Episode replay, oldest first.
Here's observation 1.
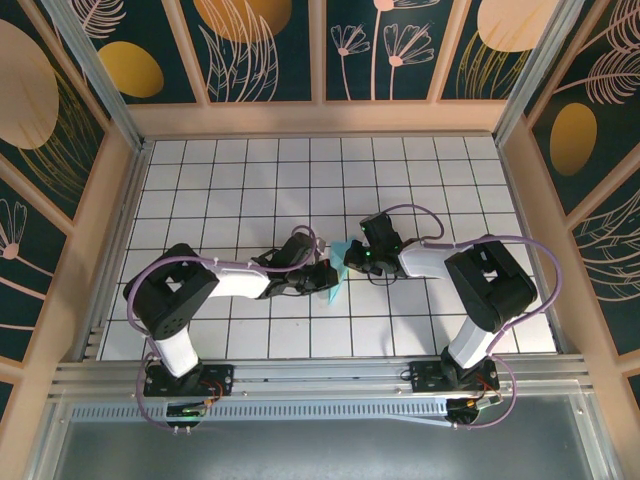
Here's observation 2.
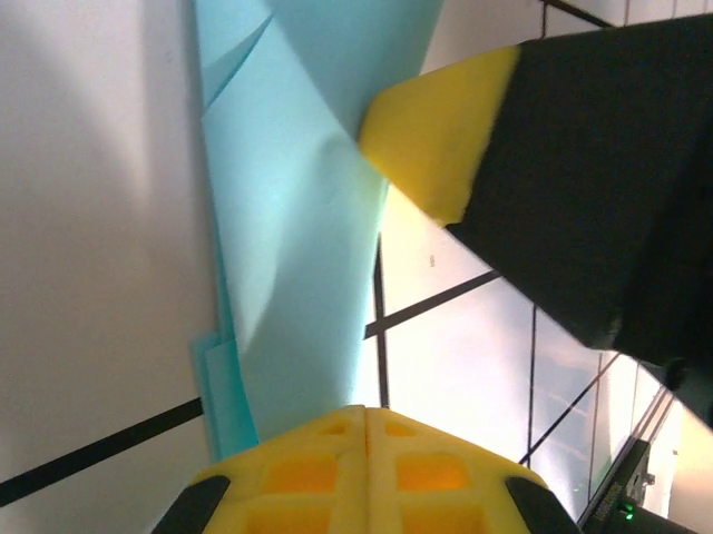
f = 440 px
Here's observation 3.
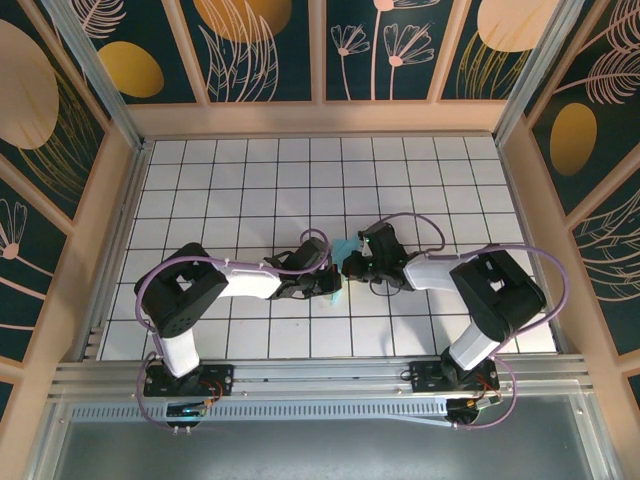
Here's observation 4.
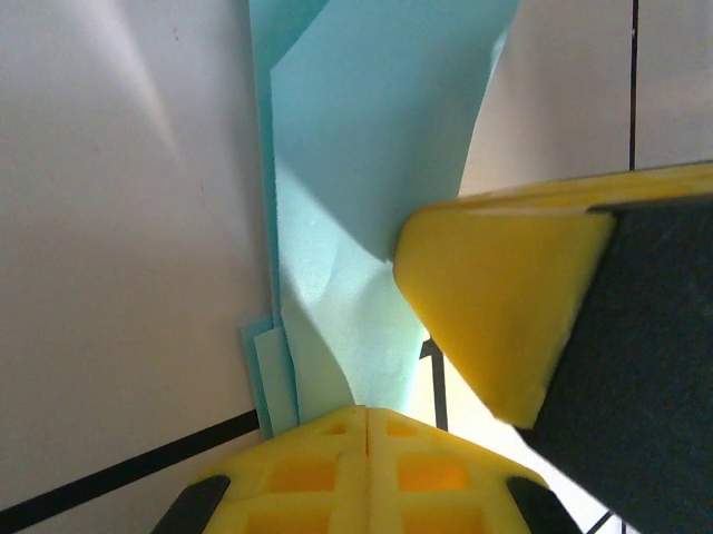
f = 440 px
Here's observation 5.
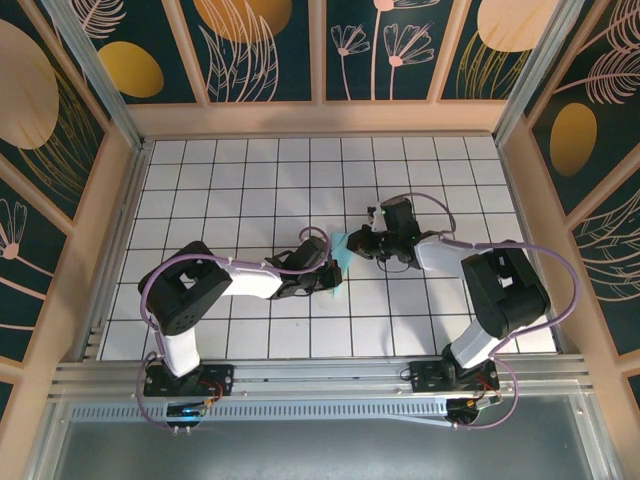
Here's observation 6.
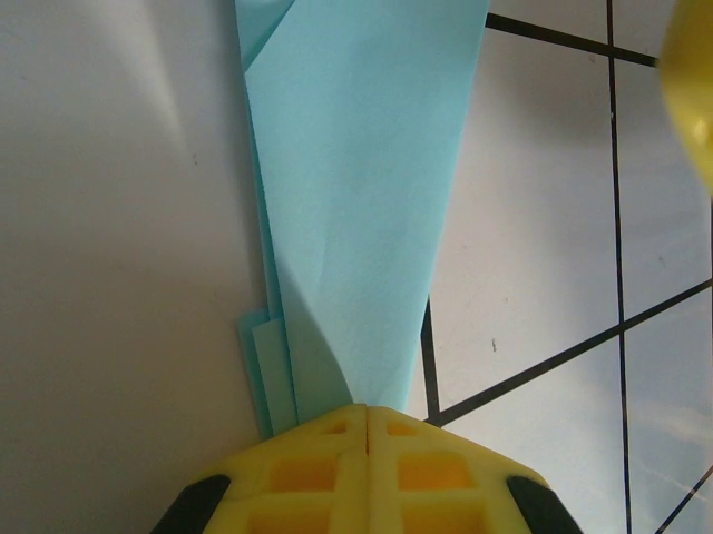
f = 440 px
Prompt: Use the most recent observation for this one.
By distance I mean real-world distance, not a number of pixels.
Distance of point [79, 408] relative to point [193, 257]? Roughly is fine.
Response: 29 mm.

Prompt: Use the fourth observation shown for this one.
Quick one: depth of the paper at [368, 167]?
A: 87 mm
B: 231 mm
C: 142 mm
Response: A

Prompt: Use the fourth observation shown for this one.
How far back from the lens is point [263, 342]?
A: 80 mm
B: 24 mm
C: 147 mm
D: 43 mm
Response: A

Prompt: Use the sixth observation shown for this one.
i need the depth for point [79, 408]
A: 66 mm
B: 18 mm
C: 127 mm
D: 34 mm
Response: A

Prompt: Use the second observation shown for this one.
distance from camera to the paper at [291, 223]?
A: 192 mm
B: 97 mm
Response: B

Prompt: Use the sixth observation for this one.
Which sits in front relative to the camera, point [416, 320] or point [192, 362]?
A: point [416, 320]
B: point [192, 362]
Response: B

